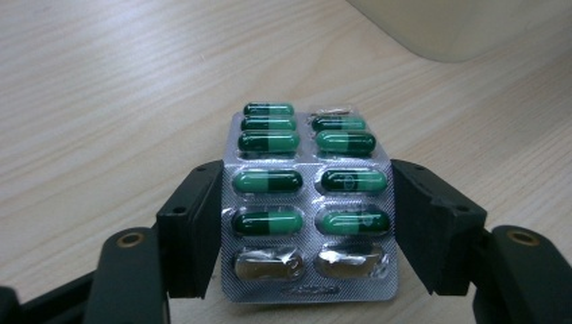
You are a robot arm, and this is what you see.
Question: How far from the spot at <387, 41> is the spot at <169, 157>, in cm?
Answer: Approximately 13.7 cm

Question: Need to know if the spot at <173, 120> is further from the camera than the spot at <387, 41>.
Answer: No

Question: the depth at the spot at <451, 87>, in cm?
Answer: Approximately 15.1 cm

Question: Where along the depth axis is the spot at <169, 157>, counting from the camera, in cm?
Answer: Approximately 13.2 cm

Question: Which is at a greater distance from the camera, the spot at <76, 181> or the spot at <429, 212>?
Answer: The spot at <76, 181>

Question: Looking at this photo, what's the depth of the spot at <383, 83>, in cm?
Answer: Approximately 15.3 cm

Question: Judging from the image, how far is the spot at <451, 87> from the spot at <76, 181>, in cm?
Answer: Approximately 18.5 cm

